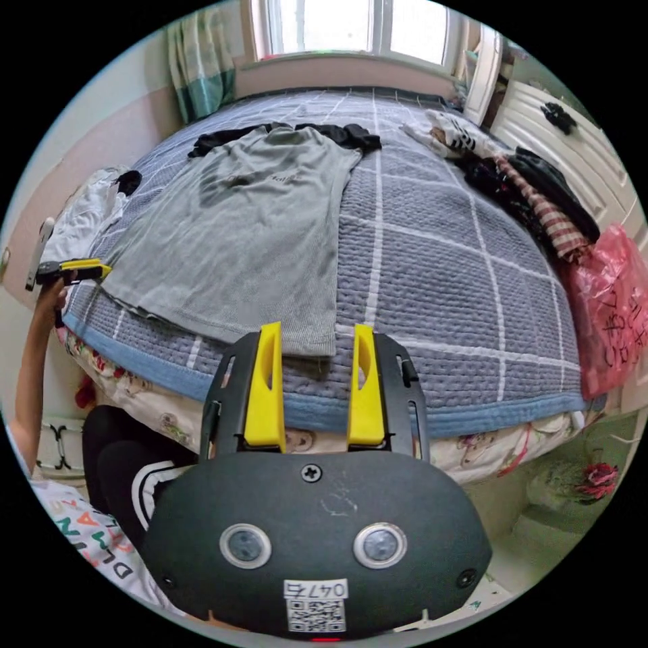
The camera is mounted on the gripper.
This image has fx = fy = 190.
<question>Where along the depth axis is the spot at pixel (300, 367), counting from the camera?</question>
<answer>Around 19.1 cm</answer>
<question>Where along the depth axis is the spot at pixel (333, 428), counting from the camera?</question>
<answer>Around 17.7 cm</answer>
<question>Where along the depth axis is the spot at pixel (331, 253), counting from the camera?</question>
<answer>Around 23.1 cm</answer>
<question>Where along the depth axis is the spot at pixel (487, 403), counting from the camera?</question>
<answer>Around 17.4 cm</answer>
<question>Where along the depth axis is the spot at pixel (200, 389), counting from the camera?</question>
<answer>Around 18.4 cm</answer>
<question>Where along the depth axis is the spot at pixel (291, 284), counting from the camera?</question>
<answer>Around 21.8 cm</answer>
